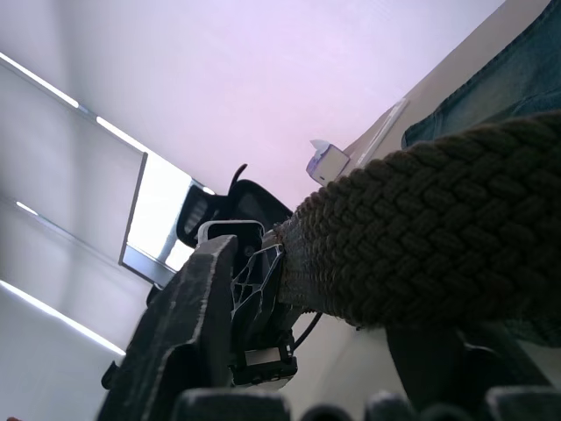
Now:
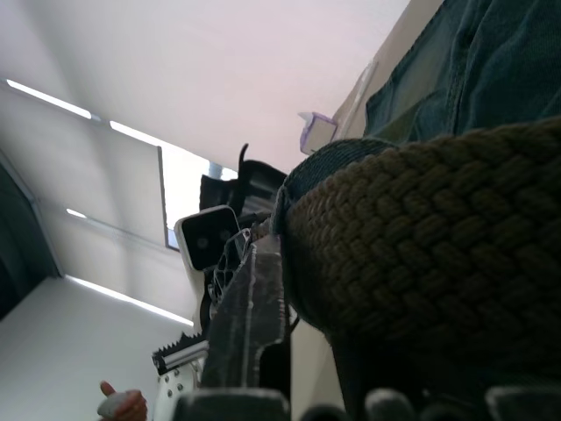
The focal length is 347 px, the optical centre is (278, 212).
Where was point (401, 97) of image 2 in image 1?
[459, 121]
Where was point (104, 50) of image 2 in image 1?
[117, 43]
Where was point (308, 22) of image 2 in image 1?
[335, 59]
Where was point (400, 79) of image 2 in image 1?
[451, 109]
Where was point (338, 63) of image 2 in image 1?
[354, 105]
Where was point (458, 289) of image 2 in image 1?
on the gripper
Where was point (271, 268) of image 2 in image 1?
on the gripper
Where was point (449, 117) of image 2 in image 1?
hidden
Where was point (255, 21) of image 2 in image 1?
[282, 48]
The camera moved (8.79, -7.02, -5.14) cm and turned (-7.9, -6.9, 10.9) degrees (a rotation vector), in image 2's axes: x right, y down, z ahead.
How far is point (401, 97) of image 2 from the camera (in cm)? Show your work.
Match in image 1: (459, 121)
Lens distortion: small
Corrected for the turn = (459, 121) rotated by (7.9, 6.9, -10.9) degrees = (500, 17)
Parallax in x = 500 - 401 = 99 px
Pixels from centre = 500 - 278 = 222 px
Depth = (focal length * move right - pixels from centre * move ahead) / parallax = (347 * 8.79 - 222 * (-5.14)) / 99 = (3050.13 - (-1141.08)) / 99 = 4191.21 / 99 = 42.3 cm
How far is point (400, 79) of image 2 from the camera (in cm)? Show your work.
Match in image 1: (451, 109)
Lens distortion: small
Corrected for the turn = (451, 109) rotated by (7.9, 6.9, -10.9) degrees = (488, 5)
Parallax in x = 488 - 400 = 88 px
Pixels from centre = 488 - 278 = 210 px
Depth = (focal length * move right - pixels from centre * move ahead) / parallax = (347 * 8.79 - 210 * (-5.14)) / 88 = (3050.13 - (-1079.4)) / 88 = 4129.53 / 88 = 46.9 cm
